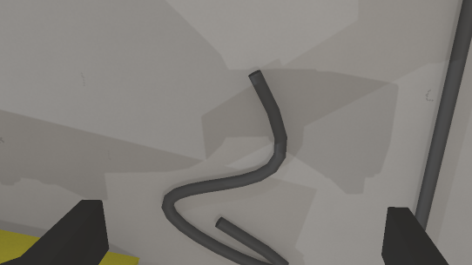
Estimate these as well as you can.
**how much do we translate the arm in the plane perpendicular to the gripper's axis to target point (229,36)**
left by 0.006 meters, up by 0.062 meters

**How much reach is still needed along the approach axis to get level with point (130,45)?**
around 0.024 meters

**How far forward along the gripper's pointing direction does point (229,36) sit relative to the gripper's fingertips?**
around 0.027 meters

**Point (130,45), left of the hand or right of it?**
left

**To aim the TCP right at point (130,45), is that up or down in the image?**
up

